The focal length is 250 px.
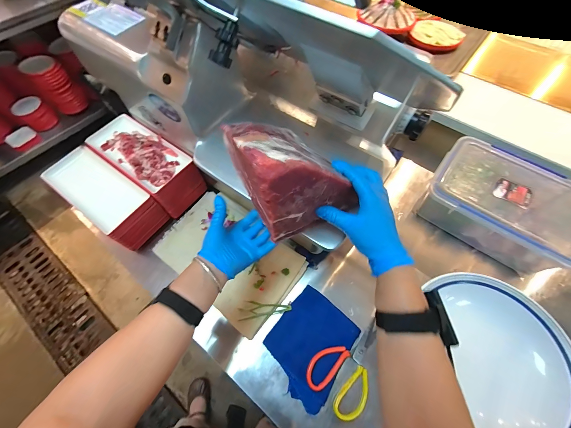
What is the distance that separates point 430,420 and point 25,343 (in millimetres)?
1764

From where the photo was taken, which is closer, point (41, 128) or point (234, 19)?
point (234, 19)

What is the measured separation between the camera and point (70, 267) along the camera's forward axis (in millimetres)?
1432

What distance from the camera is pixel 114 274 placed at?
1.349m

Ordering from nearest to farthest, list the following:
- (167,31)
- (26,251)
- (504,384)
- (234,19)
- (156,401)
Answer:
1. (234,19)
2. (167,31)
3. (504,384)
4. (156,401)
5. (26,251)

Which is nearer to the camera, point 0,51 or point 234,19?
point 234,19

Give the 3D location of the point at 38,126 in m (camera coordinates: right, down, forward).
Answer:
(-1.546, -0.550, 1.596)

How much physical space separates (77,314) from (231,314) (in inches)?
48.37

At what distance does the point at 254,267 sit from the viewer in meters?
0.604

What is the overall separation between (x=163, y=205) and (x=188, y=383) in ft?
3.180

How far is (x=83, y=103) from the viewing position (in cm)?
163.4

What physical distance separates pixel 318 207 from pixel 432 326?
20.1 cm

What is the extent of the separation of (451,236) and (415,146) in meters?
0.268

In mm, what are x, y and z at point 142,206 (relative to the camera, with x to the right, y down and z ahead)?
(-323, -17, 576)

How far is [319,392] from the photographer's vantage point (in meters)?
0.488

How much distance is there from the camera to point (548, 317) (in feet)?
1.516

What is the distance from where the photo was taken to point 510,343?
0.468 metres

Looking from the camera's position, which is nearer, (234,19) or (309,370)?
(234,19)

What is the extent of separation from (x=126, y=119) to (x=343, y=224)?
66.2 cm

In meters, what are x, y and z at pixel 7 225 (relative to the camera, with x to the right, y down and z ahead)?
(-1.723, 0.073, 1.577)

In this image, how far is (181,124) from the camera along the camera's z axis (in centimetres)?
63.4

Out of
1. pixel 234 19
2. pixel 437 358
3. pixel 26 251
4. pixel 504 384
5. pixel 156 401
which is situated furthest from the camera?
pixel 26 251

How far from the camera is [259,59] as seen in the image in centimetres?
56.8
